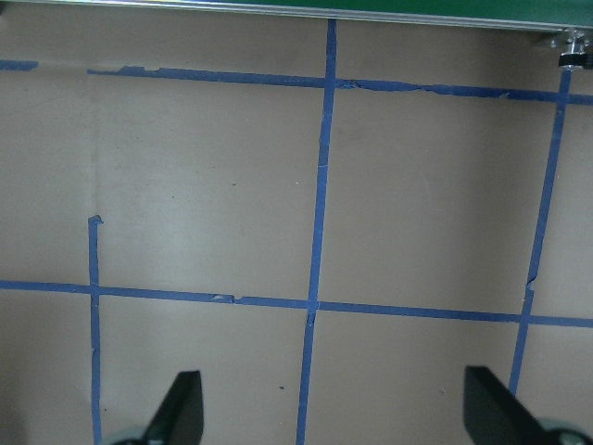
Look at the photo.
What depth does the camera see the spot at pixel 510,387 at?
Close to 499 mm.
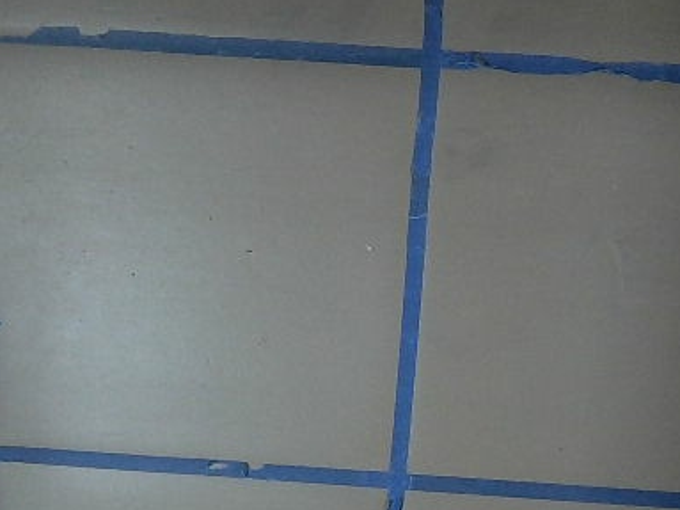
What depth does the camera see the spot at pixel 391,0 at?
Close to 449 mm.
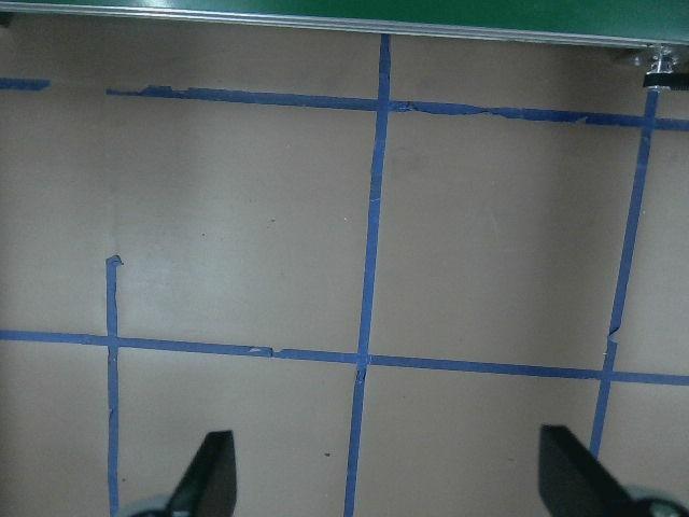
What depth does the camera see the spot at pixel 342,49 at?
Close to 439 mm.
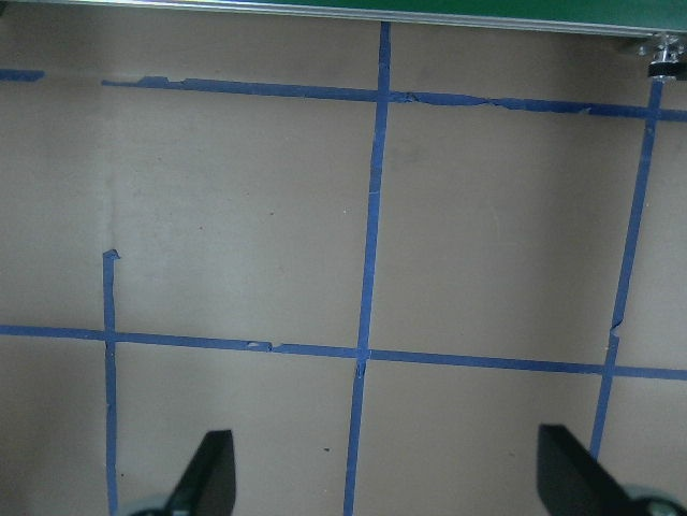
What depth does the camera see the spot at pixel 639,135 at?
Close to 441 mm.
